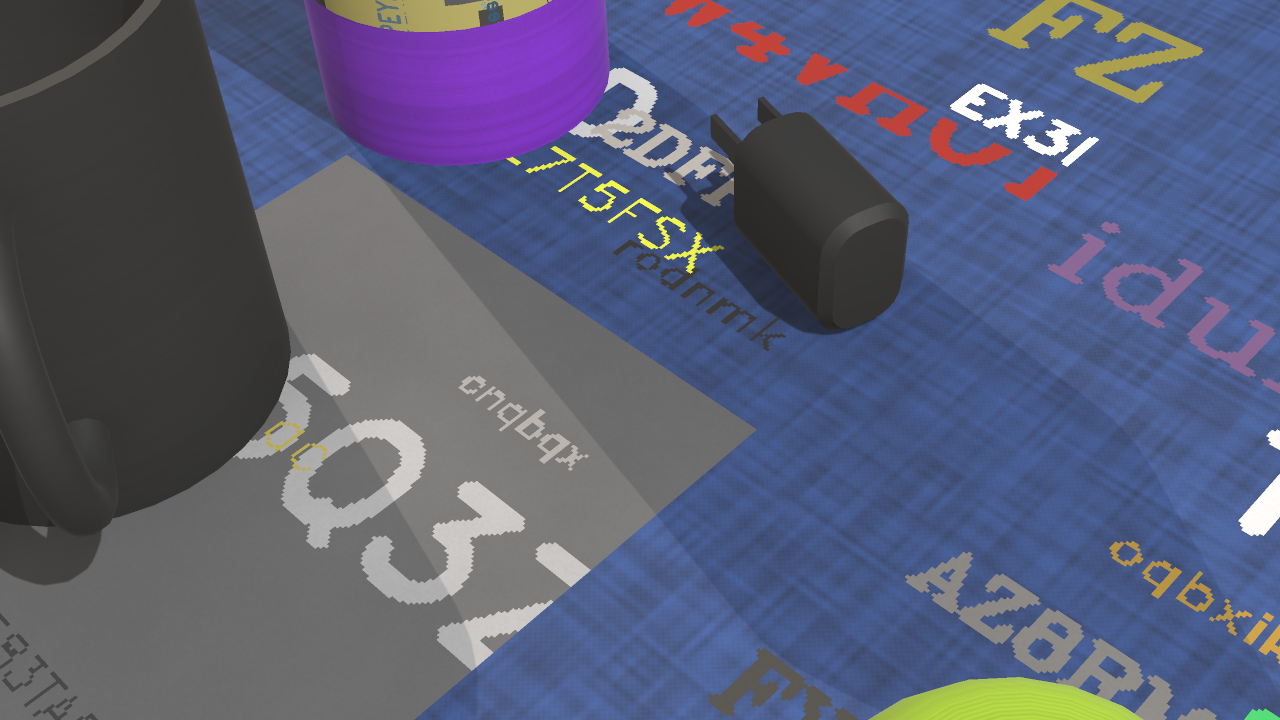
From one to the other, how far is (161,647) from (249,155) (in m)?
0.148

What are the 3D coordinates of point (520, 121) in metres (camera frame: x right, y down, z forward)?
(-0.030, -0.059, 0.395)

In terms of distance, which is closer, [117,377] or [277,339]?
[117,377]

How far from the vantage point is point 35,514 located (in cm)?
32.2

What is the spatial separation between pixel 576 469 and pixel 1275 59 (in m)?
0.223

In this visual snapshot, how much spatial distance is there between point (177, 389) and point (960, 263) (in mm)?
176

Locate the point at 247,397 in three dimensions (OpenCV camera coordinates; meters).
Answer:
(-0.082, 0.008, 0.333)

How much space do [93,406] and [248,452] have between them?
4.1cm

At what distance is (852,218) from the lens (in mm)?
331

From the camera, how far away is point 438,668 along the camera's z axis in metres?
0.298

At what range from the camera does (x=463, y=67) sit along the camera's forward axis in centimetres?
37.9

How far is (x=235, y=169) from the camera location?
316 millimetres

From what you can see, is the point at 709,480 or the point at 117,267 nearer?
the point at 117,267

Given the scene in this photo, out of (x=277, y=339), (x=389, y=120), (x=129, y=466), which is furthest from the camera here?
(x=389, y=120)

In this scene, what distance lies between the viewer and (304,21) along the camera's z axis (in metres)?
0.447

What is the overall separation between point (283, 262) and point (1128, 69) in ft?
0.726

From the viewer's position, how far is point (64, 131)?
265 millimetres

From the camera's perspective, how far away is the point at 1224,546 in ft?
1.016

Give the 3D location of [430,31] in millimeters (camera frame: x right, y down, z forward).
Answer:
(-49, -76, 371)

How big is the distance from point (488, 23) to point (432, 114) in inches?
1.16

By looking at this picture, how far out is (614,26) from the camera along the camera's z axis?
0.439 meters

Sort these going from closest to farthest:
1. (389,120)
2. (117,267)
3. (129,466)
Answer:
(117,267)
(129,466)
(389,120)

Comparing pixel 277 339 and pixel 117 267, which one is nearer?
pixel 117 267
